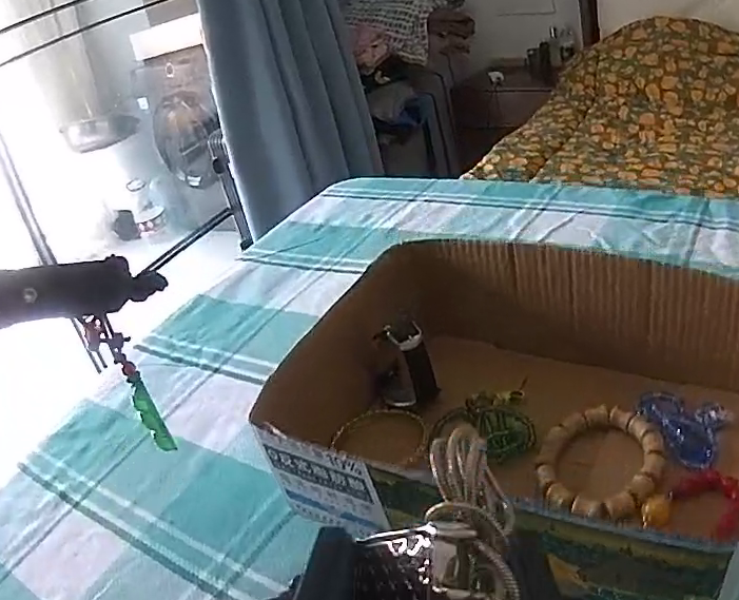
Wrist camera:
Of point (2, 517) and point (45, 103), which sits deeper in the scene? Answer in JSON.
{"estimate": "point (45, 103)"}
Figure out whether point (183, 156) or point (641, 481) is nearer the camera. Answer in JSON.
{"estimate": "point (641, 481)"}
How far away from the viewer does point (433, 72) sit in m? A rough figure will do. Answer in JSON.
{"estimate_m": 2.4}
Compute the depth of point (381, 175) in camera coordinates. Measure in m. A rough figure will do. Answer in JSON.
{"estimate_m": 2.2}
What depth does the camera see point (537, 88) at in m? A rough figure will do. Answer in JSON.
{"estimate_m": 2.3}
Could you tell me how far apart point (2, 517) and point (641, 481) really are in m? A rough figure will do. Answer in JSON.
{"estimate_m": 0.5}
